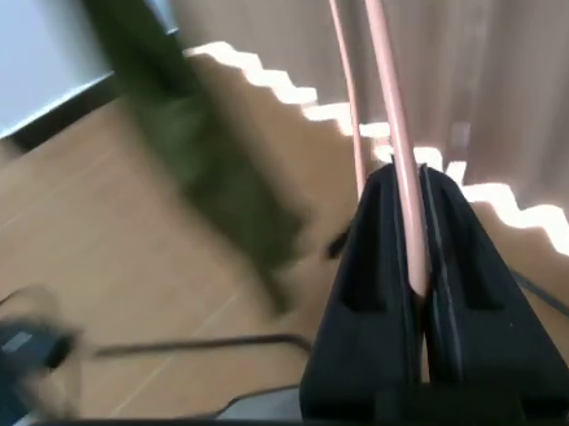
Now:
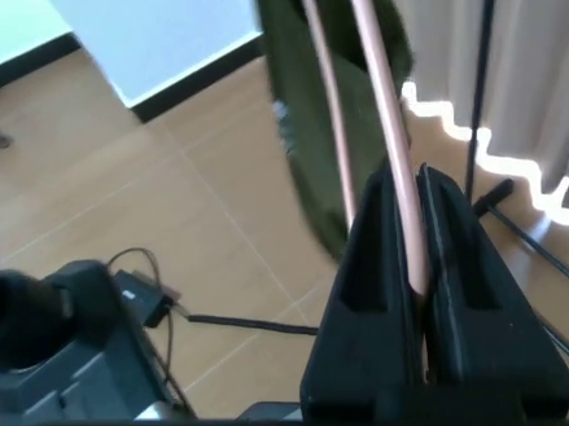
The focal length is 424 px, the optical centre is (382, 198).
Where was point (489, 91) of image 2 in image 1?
[377, 84]
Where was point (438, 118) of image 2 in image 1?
[334, 120]
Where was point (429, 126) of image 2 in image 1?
[326, 128]
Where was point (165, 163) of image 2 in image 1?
[51, 195]
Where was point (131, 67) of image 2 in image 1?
out of view
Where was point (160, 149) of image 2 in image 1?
[43, 181]
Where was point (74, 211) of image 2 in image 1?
out of view
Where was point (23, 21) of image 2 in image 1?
out of view
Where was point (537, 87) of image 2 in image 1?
[417, 75]
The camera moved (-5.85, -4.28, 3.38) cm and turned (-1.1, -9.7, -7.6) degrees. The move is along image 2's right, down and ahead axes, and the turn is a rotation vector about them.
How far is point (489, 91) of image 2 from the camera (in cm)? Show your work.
Match in image 1: (377, 84)
Lens distortion: small
Corrected for the turn = (377, 84) rotated by (1.1, 9.7, 7.6) degrees = (465, 79)
Disparity in x = 465 - 489 = -24 px
Pixels from centre = 465 - 382 = 83 px
Depth = (focal length × move right - pixels from centre × move ahead) / disparity = (424 × (-5.85) - 83 × 3.38) / (-24) = (-2480.4 - 280.54) / (-24) = -2760.94 / (-24) = 115.0 cm
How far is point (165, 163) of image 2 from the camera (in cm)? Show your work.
Match in image 1: (51, 195)
Lens distortion: too large to triangulate
Depth by eye ≈ 150.9 cm
